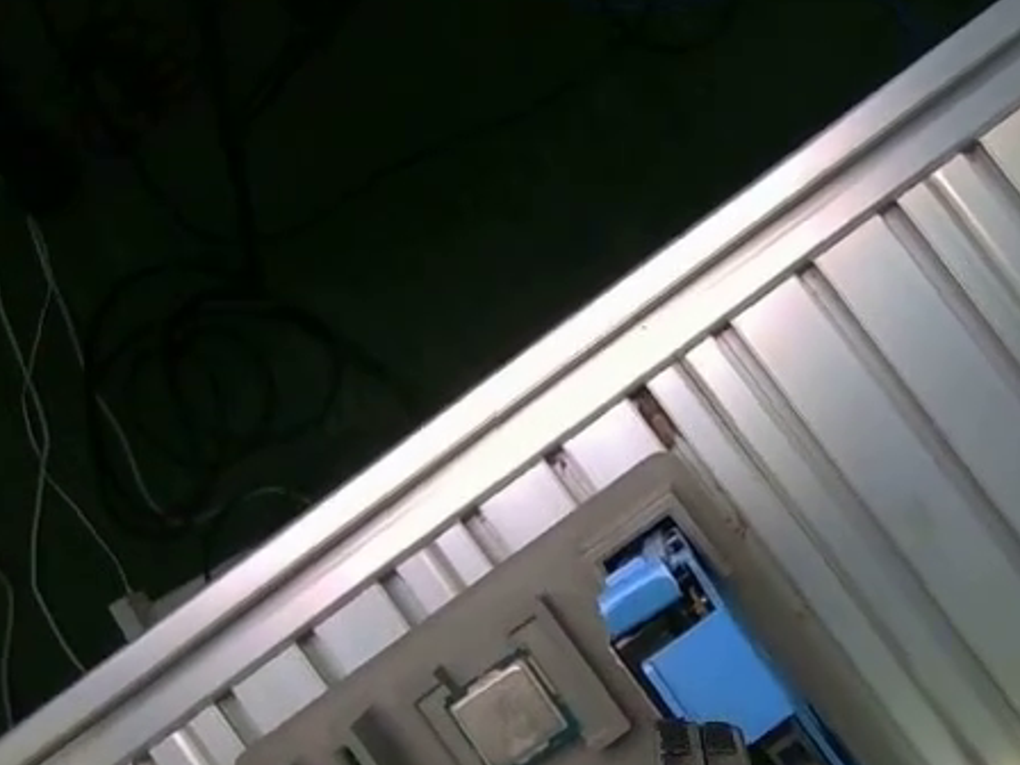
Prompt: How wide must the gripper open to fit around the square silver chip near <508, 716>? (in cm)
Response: 3.4 cm

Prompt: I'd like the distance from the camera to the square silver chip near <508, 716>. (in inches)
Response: 12.7 in

